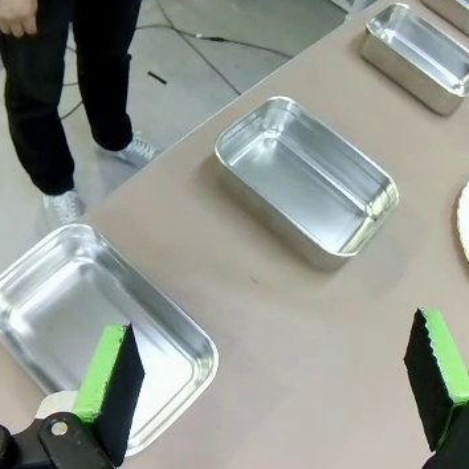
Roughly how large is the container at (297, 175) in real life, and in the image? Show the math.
Actual span ~ 19.0 cm
Edge pixels: (239, 122), (370, 237)
Span in pixels = sqrt((370 - 239)**2 + (237 - 122)**2) = 174 px
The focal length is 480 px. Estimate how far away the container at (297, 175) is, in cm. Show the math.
Distance from the camera = focal length * actual span / span in pixels = 480 * 19.0 / 174 = 52.4 cm
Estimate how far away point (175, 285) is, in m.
0.46
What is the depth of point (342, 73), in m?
0.67
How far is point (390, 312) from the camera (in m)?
0.49
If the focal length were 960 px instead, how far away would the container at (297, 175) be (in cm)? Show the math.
Distance from the camera = focal length * actual span / span in pixels = 960 * 19.0 / 174 = 104.8 cm
